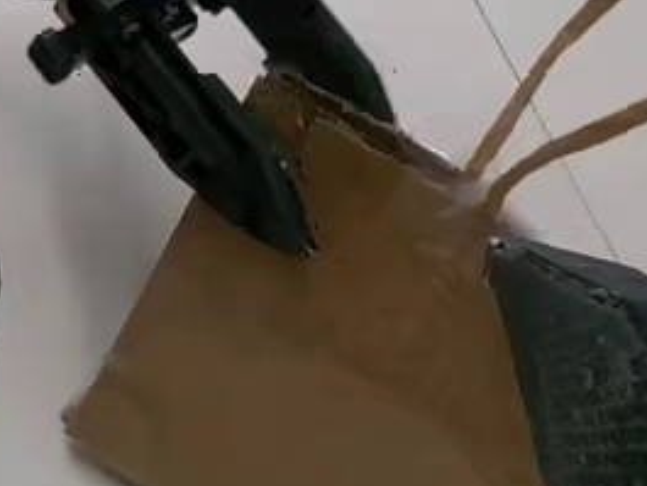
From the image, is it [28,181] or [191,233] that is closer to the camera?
[191,233]

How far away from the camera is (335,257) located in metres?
0.24

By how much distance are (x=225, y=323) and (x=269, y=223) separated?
0.118 ft

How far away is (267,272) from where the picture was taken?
0.25 meters

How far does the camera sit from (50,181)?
13.95 inches

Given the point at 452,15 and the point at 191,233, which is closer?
the point at 191,233

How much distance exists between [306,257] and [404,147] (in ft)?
0.12

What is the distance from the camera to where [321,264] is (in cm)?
24.5

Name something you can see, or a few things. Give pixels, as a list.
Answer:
- bag (357, 389)

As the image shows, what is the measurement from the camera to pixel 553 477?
9.5 cm

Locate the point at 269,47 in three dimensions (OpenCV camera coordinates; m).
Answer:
(-0.015, -0.055, 0.274)

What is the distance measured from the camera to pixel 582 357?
89mm

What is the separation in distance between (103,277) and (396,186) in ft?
0.47

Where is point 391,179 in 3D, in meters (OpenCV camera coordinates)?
(0.015, -0.015, 0.232)

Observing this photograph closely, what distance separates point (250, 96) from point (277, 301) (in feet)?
0.18

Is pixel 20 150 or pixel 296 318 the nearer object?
pixel 296 318

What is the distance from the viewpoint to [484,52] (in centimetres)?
49.6

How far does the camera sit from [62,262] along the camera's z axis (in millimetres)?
335
